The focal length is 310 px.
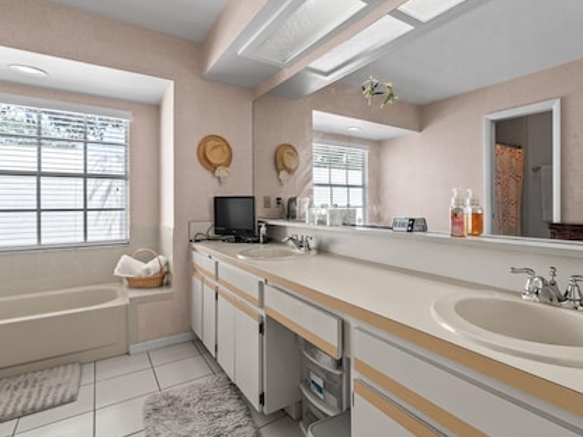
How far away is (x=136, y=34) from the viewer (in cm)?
265

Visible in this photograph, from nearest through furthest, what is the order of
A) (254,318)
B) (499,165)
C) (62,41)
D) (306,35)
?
1. (499,165)
2. (254,318)
3. (306,35)
4. (62,41)

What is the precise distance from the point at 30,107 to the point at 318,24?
2.76 metres

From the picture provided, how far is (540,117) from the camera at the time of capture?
3.20 ft

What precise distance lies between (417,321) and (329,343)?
0.43 metres

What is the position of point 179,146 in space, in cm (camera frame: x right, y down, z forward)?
(-96, -63, 278)

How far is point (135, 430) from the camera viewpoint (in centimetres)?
179

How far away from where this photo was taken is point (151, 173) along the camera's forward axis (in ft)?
11.3

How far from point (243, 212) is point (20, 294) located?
2165mm

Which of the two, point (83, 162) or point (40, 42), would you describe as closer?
point (40, 42)

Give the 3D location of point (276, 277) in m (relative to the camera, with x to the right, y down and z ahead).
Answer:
(-0.06, 0.27, 1.45)

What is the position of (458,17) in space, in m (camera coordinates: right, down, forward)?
(0.74, -0.88, 1.29)

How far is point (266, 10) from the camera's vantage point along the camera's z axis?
1.79 metres

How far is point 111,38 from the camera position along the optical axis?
8.43 feet

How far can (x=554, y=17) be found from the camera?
975 millimetres

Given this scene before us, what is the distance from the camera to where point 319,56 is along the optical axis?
204cm

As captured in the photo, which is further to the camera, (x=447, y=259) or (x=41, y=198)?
(x=41, y=198)

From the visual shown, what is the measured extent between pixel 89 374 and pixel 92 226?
147 centimetres

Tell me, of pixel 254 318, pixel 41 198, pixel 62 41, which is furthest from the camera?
pixel 41 198

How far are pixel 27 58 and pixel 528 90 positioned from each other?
3.18 meters

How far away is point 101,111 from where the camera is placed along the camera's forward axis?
10.5 feet

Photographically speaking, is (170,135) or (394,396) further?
(170,135)

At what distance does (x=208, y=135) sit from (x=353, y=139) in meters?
1.61
